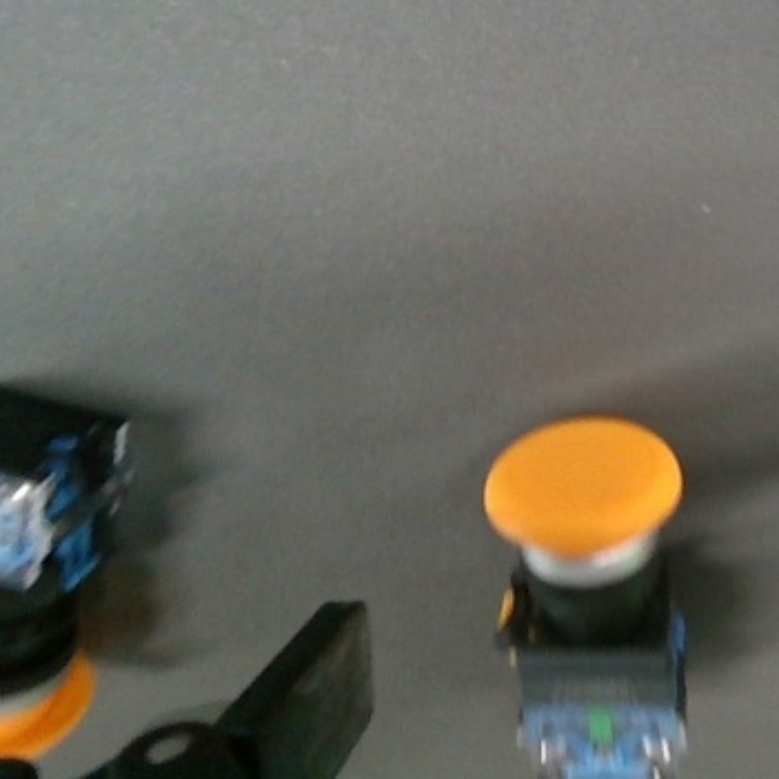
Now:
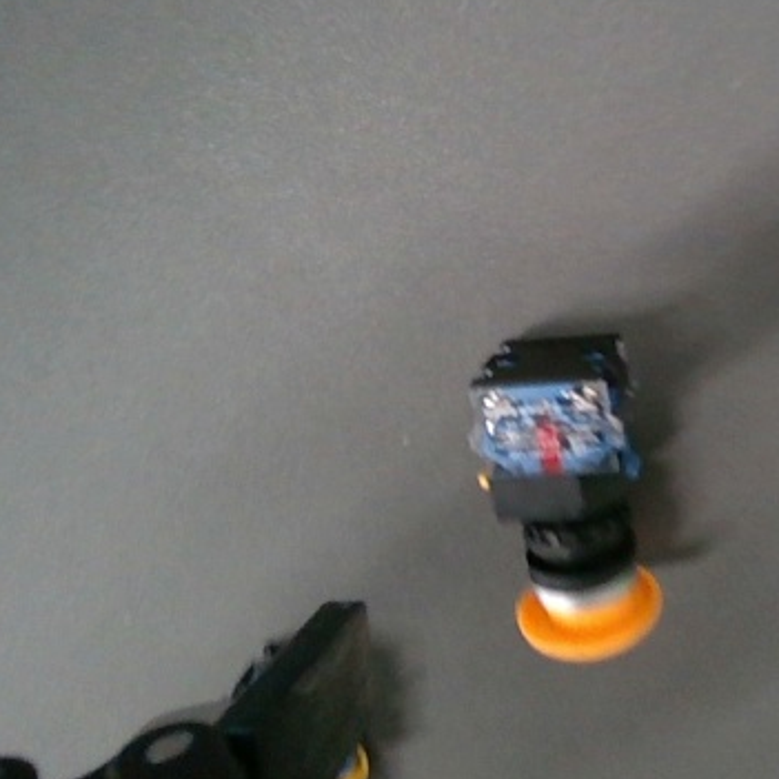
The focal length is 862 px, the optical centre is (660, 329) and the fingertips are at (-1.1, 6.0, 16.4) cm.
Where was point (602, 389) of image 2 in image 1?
[45, 489]
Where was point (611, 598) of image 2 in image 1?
[14, 711]
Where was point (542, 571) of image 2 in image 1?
out of view
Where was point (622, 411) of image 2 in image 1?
[79, 511]
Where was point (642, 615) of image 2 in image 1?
[52, 732]
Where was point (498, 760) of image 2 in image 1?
out of view
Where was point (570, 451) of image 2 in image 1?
out of view
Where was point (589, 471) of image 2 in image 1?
out of view
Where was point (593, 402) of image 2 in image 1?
[22, 505]
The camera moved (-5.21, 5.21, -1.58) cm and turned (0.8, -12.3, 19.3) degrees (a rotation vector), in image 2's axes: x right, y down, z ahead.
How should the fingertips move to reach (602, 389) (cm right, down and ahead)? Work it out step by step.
In image 1: (45, 489)
Lens distortion: small
Without the rotation = (45, 489) rotated by (-0.8, 12.3, -19.3) degrees = (362, 629)
Disparity in x = 362 - 602 = -240 px
Pixels from centre = 362 - 660 = -298 px
Depth = (focal length · move right - pixels from centre · move ahead) / disparity = (862 · (-5.21) - (-298) · (-1.58)) / (-240) = (-4491.02 - 470.84) / (-240) = -4961.86 / (-240) = 20.7 cm
Right of the camera = (x - centre x) · depth / focal length = (602 - 660) · 20.7 / 862 = -1.4 cm
Down from the camera = (y - centre y) · depth / focal length = (389 - 329) · 20.7 / 862 = 1.4 cm
From the fingertips = (right, down, depth) - fingertips = (-1.4, 1.4, 20.7) - (-1.1, 6.0, 16.4) = (-0.3, -4.6, 4.3) cm
If I closed now, would that point be between the fingertips? no
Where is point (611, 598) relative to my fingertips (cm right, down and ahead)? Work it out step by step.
In image 1: (14, 711)
Lens distortion: small
Without the rotation = (14, 711) rotated by (-0.8, 12.3, -19.3) degrees = (400, 828)
Disparity in y = 828 - 598 = 230 px
Pixels from centre = 828 - 329 = 499 px
Depth = (focal length · move down - pixels from centre · move ahead) / disparity = (862 · 5.21 - 499 · (-1.58)) / 230 = (4491.02 - (-788.42)) / 230 = 5279.44 / 230 = 23.0 cm
Right of the camera = (x - centre x) · depth / focal length = (611 - 660) · 23.0 / 862 = -1.3 cm
Down from the camera = (y - centre y) · depth / focal length = (598 - 329) · 23.0 / 862 = 7.2 cm
From the fingertips = (right, down, depth) - fingertips = (-1.3, 7.2, 23.0) - (-1.1, 6.0, 16.4) = (-0.2, 1.2, 6.6) cm
If I closed now, would that point be between the fingertips? no
